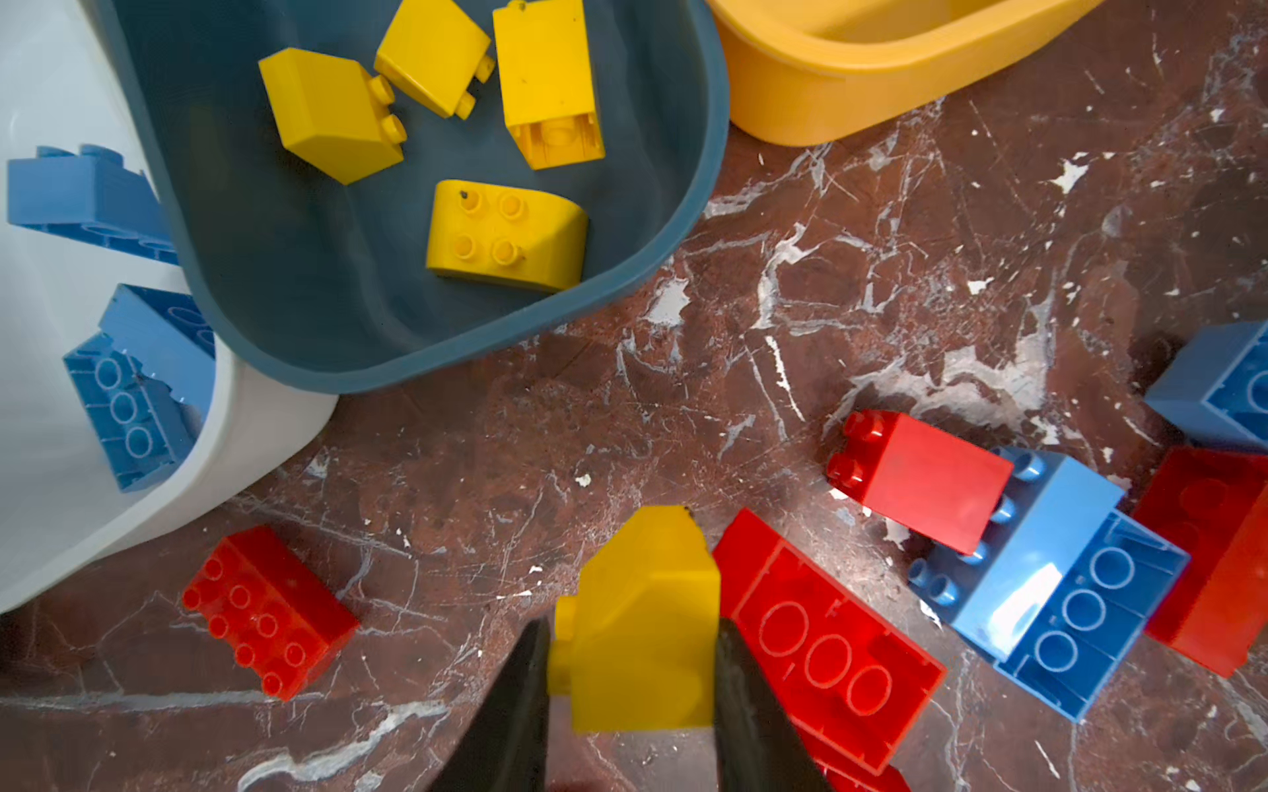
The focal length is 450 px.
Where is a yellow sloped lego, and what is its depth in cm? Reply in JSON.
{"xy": [341, 130], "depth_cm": 16.5}
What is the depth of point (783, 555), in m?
0.139
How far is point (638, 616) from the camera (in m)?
0.084
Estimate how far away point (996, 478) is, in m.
0.143
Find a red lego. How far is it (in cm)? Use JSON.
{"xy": [266, 603], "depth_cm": 18.6}
